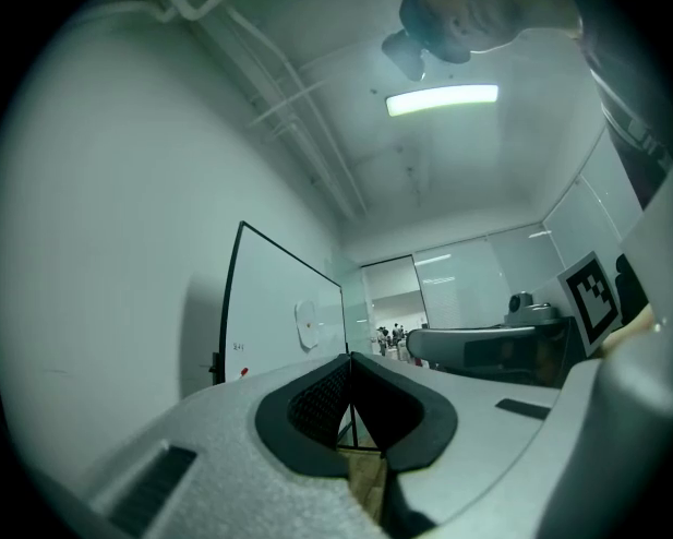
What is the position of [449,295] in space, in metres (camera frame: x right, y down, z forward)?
(1.652, 0.372, 2.082)

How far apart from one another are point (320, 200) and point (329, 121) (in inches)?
49.50

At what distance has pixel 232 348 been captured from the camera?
0.54m

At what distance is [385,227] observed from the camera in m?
2.90

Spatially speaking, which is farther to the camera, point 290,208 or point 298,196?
point 298,196

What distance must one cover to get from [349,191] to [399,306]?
2.31 m

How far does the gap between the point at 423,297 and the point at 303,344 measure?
1988mm

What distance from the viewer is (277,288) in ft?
2.82

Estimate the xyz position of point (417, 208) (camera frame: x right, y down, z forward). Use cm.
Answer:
(147.9, -112.7, 274.0)

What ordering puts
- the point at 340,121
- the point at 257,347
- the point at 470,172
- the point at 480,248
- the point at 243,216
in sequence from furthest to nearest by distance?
the point at 470,172, the point at 480,248, the point at 340,121, the point at 243,216, the point at 257,347

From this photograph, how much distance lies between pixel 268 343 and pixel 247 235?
0.53 metres

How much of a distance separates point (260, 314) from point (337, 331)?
0.86 meters

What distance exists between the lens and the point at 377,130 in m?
1.88

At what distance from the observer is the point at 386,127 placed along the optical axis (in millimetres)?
1826

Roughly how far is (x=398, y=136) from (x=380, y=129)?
0.31 meters

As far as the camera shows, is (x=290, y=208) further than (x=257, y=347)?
Yes

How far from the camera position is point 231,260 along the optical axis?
25.06 inches

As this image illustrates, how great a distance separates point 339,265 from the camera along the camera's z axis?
235.1cm

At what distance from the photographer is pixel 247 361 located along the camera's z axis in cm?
57.0

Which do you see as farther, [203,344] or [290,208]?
[290,208]

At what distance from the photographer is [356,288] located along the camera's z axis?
99.11 inches

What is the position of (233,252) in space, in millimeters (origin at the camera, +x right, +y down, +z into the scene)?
(-447, -75, 654)

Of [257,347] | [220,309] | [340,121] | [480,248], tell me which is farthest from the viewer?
[480,248]
